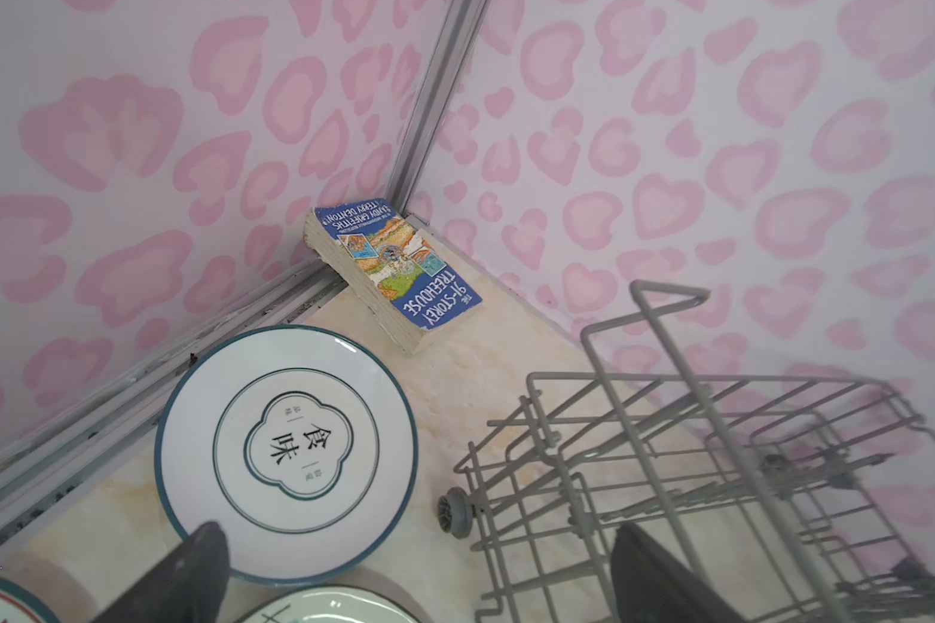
- Estimate depth: the white plate at <284, 442>. [millimetres]
- The white plate at <284, 442> sits about 337 millimetres away.
- State the lateral offset of the blue paperback book at <412, 275> with respect to the gripper tips. [millimetres]
- Estimate: 3 millimetres right.
- If we only count the gripper's forward direction, how far is the blue paperback book at <412, 275> from the fingertips? [millimetres]
- Approx. 387 millimetres.
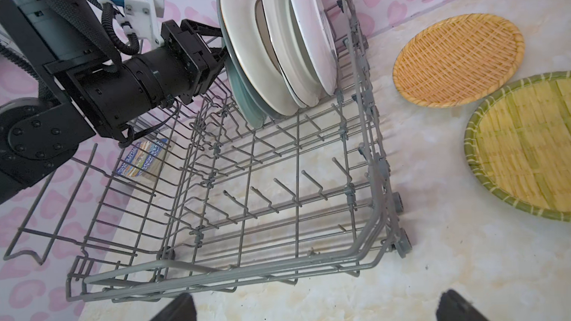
- Estimate depth: the yellow woven plate at <570, 135>. [millimetres]
- The yellow woven plate at <570, 135> sits about 283 millimetres away.
- State the lateral offset of the yellow woven plate at <570, 135> with respect to the gripper tips. [millimetres]
- Estimate: 294 millimetres right.
- If we only count the gripper's forward direction, how far is the yellow woven-look plate at <463, 56> from the fingertips? [millimetres]
- Approx. 363 millimetres.
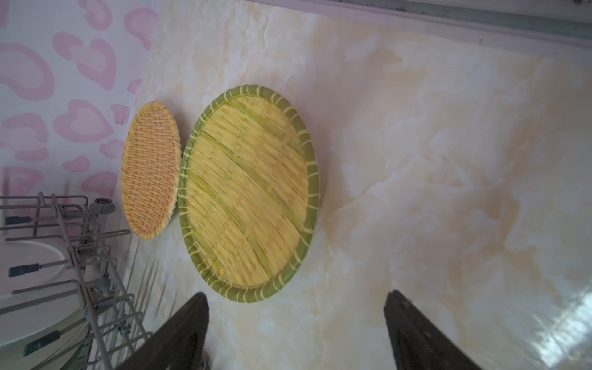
- Estimate depth: the dish rack at <103, 301>. [millimetres]
- The dish rack at <103, 301> sits about 237 millimetres away.
- State the lateral offset of the yellow woven-look plate at <247, 195> with respect to the gripper tips. [millimetres]
- Estimate: 42 millimetres left.
- If we only count the gripper's forward direction, how far is the yellow woven-look plate at <247, 195> from the fingertips? [millimetres]
- Approx. 111 millimetres.
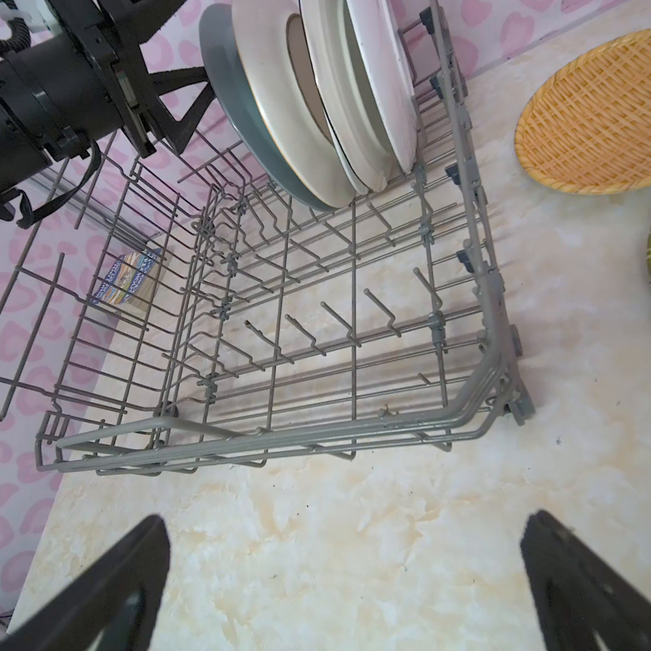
- Estimate depth: the grey-blue plate at <220, 55>. [millimetres]
- The grey-blue plate at <220, 55> sits about 312 millimetres away.
- State the lateral offset of the grey-blue plate at <220, 55> with respect to the gripper tips. [millimetres]
- Estimate: 100 millimetres left.
- If we only count the gripper's forward direction, how far is the dish rack at <353, 342> from the fingertips? [millimetres]
- Approx. 288 millimetres.
